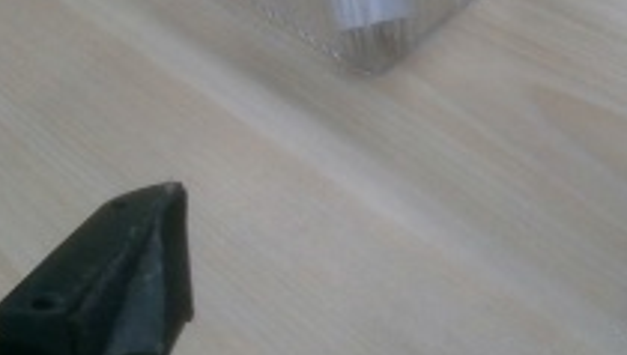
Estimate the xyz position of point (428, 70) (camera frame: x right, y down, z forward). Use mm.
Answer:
(39, -36, 217)

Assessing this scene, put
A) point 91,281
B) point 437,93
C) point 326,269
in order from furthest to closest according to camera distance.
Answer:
point 437,93 → point 326,269 → point 91,281

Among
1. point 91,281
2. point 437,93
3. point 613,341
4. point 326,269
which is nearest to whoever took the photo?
point 91,281

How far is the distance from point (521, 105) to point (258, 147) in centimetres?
8.5

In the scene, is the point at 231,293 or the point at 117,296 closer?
the point at 117,296

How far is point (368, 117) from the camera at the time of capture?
0.209 metres

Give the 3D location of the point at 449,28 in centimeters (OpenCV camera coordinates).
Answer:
(4.8, -5.2, 22.5)

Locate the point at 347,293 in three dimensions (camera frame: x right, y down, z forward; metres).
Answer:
(0.010, 0.032, 0.176)

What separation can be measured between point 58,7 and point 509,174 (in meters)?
0.194

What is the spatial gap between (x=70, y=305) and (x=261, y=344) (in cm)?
11.0

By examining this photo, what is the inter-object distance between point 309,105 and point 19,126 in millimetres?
104

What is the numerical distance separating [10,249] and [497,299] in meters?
0.146

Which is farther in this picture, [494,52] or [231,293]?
[494,52]

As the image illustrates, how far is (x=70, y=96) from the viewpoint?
0.786 ft

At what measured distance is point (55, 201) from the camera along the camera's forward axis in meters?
0.213

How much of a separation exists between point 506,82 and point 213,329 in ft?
0.391

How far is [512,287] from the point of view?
168 mm

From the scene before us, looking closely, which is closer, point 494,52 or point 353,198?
point 353,198

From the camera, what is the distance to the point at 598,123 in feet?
0.631

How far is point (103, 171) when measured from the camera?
0.216m

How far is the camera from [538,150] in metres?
0.191

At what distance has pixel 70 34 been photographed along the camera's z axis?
0.260 m

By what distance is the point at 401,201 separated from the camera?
0.621 ft
